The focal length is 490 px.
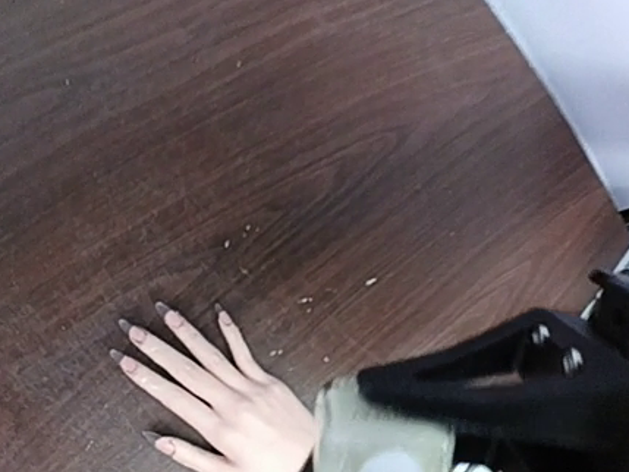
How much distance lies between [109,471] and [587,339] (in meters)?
0.322

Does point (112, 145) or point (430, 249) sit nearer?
point (112, 145)

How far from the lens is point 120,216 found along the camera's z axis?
1.166 ft

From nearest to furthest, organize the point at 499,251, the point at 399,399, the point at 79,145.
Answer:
the point at 399,399
the point at 79,145
the point at 499,251

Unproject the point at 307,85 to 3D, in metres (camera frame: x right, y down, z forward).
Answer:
(-0.008, -0.137, 0.438)

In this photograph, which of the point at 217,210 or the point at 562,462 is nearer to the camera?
the point at 562,462

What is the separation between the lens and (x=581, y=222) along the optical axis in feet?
1.745

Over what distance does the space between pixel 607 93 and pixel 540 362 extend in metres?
0.547

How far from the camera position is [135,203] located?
1.186 ft

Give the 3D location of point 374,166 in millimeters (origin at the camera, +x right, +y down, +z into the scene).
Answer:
(54, -63, 443)

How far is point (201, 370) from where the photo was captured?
33.0cm

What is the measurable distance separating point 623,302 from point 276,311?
0.918ft

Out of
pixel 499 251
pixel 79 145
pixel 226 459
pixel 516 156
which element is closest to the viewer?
pixel 226 459

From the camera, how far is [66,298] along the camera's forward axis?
327 mm

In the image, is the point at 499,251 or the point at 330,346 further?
the point at 499,251

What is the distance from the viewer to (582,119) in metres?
0.592

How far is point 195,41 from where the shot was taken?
40.9 centimetres

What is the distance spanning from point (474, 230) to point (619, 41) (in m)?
0.321

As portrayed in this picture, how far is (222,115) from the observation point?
40.2 centimetres

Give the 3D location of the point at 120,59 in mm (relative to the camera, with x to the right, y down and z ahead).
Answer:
(-166, -150, 382)

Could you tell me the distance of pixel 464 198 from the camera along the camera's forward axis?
0.471m

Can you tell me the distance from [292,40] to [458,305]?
29.4 centimetres

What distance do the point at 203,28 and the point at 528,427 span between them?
0.414 m
